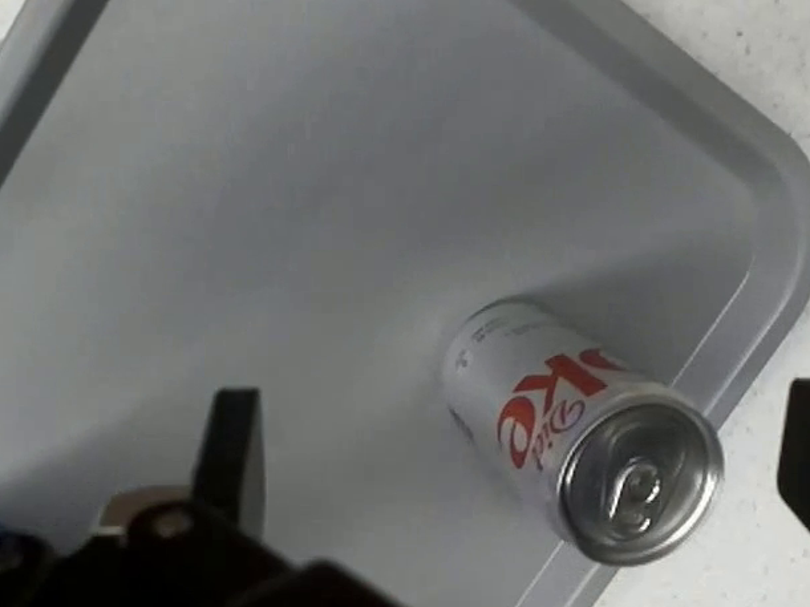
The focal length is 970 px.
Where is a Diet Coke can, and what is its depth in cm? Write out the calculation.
Pixel: (594, 438)
Edges: (523, 494), (626, 367)
Size in pixels = sqrt((626 - 523)^2 + (494 - 367)^2) = 164 px
Real size ≈ 4.9 cm
Distance from the camera = focal length * real size / size in pixels = 970 * 4.9 / 164 = 29.0 cm
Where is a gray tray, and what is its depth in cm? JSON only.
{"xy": [328, 126], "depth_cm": 34.0}
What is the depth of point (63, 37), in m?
0.304
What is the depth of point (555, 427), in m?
0.285
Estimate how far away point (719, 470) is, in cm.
29.0
